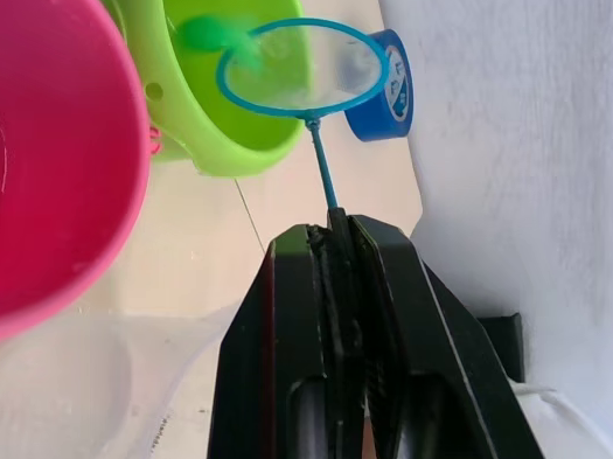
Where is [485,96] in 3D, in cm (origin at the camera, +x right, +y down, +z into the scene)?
(25.8, -19.2, 66.2)

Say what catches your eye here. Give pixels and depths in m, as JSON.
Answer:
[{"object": "green fish", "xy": [206, 33], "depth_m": 0.217}]

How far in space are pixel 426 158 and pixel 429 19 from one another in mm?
225

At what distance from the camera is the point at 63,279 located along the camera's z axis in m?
0.14

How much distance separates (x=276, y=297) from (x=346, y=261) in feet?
0.06

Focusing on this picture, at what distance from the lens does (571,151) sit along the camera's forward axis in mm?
654

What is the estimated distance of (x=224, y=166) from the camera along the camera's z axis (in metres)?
0.20

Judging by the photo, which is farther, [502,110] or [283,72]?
[502,110]

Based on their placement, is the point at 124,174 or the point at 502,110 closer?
the point at 124,174

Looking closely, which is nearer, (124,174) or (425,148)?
(124,174)

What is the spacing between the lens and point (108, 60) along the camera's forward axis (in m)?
0.15

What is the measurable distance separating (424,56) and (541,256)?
0.40 metres

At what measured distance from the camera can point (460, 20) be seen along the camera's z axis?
611 mm

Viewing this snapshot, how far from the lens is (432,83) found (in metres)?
0.69

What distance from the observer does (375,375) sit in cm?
6.5

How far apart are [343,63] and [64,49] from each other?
0.11 metres

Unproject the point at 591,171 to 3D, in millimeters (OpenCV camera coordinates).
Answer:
(408, -84, 658)

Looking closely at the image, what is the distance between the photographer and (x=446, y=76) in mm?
668
